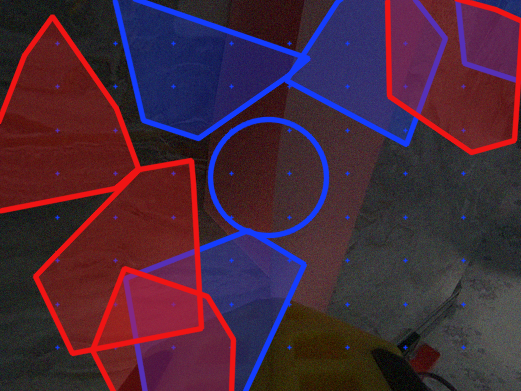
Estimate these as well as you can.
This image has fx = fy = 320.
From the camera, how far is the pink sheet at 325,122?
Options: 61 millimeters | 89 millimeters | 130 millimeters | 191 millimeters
89 millimeters

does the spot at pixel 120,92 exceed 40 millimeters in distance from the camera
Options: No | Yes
Yes

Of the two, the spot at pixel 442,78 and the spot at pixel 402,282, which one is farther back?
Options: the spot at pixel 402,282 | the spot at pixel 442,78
the spot at pixel 402,282

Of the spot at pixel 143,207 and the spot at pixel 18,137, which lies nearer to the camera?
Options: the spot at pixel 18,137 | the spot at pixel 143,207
the spot at pixel 18,137

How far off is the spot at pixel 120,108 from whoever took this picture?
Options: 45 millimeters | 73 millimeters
73 millimeters

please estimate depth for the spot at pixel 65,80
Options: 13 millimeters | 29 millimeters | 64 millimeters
64 millimeters

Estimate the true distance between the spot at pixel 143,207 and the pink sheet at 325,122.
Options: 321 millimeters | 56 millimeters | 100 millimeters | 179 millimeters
56 millimeters

